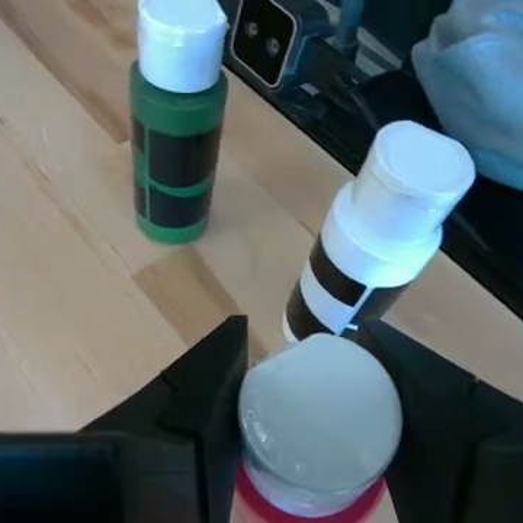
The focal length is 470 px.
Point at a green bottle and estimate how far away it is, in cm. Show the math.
Pixel: (177, 77)
Endpoints: (132, 122), (221, 122)
Size in pixels = 221 - 132 = 89 px
Real size ≈ 3.0 cm
Depth = focal length * real size / size in pixels = 470 * 3.0 / 89 = 15.8 cm
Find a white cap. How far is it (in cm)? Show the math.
Pixel: (180, 23)
Endpoints: (138, 46), (223, 46)
Size in pixels = 223 - 138 = 85 px
Real size ≈ 2.5 cm
Depth = focal length * real size / size in pixels = 470 * 2.5 / 85 = 13.8 cm
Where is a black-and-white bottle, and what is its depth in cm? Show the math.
Pixel: (378, 244)
Endpoints: (327, 217), (423, 266)
Size in pixels = sqrt((423 - 327)^2 + (266 - 217)^2) = 108 px
Real size ≈ 3.1 cm
Depth = focal length * real size / size in pixels = 470 * 3.1 / 108 = 13.5 cm
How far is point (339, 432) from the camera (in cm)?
7.4
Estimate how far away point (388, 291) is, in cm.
14.3
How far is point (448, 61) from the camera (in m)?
0.495
